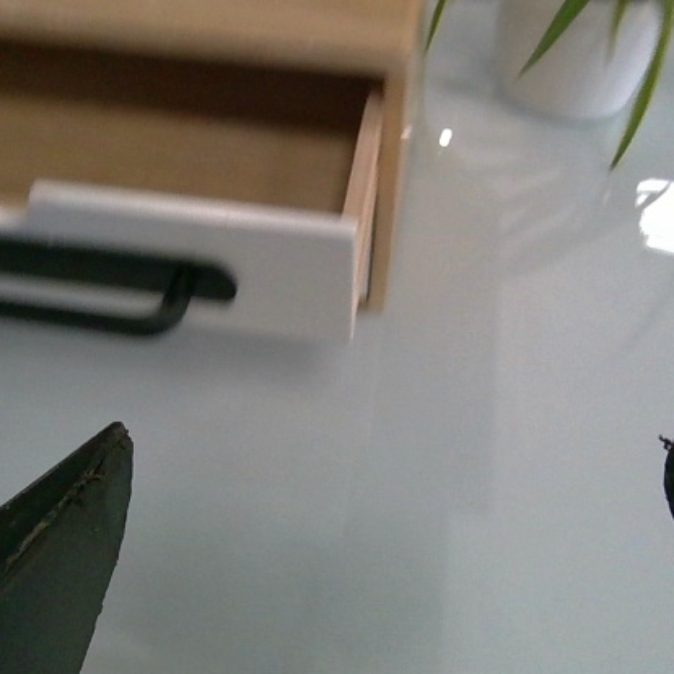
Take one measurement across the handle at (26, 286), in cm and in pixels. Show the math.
Real span: about 3.3 cm
Opposite edges: (22, 318), (32, 244)
Apparent span = sqrt((32 - 22)^2 + (318 - 244)^2) = 75 px
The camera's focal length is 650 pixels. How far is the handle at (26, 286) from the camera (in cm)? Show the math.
Depth = focal length * real span / apparent span = 650 * 3.3 / 75 = 28.6 cm
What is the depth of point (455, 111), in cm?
64.7
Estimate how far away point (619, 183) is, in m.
0.589
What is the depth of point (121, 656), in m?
0.334
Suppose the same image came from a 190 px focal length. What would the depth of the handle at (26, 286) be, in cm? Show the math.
Depth = focal length * real span / apparent span = 190 * 3.3 / 75 = 8.4 cm
